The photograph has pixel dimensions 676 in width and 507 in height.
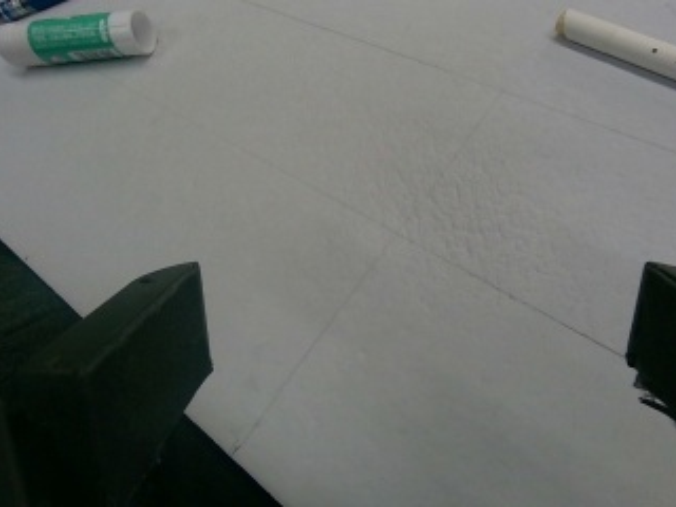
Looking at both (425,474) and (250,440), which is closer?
(425,474)

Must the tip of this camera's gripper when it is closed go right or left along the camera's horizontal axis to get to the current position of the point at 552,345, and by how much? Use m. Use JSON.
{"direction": "right", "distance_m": 0.061}

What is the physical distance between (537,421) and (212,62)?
25.8 cm

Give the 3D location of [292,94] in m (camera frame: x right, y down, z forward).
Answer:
(-0.024, -0.087, 0.252)

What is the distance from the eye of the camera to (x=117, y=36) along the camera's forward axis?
0.925ft

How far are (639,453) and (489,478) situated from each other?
49mm

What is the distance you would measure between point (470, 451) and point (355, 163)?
135mm

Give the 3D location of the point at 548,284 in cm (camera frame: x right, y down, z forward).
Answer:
(8.2, 1.2, 17.3)

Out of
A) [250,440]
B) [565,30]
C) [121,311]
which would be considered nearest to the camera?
[121,311]

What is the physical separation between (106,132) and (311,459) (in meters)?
0.218

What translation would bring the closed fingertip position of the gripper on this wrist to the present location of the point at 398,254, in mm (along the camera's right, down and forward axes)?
(8, -6, 83)

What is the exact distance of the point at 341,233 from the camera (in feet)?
0.677

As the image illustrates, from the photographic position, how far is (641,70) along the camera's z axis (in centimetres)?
20.5

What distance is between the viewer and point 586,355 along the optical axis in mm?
158

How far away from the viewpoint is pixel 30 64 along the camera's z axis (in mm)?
310

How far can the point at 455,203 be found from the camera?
0.198 meters

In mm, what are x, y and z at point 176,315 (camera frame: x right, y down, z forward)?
(-29, 11, 85)

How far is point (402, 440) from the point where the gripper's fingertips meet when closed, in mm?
79

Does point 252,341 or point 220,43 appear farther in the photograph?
point 220,43

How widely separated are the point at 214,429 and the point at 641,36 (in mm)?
253

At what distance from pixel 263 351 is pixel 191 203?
89 millimetres

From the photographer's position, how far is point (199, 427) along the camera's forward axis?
7.22 inches

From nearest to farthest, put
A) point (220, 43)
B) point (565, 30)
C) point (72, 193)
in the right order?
point (565, 30)
point (72, 193)
point (220, 43)

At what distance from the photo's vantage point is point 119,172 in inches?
10.12

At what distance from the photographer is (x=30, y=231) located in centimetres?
25.3

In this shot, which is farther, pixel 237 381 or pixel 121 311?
pixel 237 381

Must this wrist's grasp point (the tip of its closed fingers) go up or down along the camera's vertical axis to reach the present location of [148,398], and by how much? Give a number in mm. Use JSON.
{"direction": "down", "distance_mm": 17}
